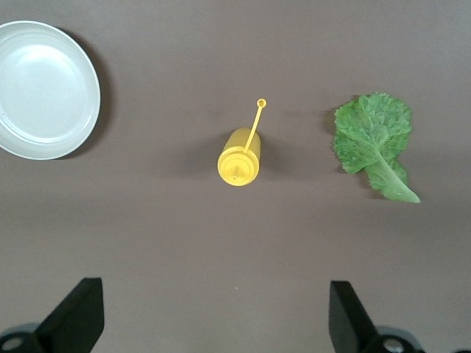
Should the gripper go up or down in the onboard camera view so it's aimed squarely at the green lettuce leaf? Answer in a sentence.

Camera frame says up.

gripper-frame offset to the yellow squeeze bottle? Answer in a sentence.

That's 0.01 m to the right, 0.02 m up and 0.27 m forward.

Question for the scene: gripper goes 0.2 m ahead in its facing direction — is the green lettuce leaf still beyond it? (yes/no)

Yes

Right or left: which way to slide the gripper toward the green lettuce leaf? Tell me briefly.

Confirmed: right.

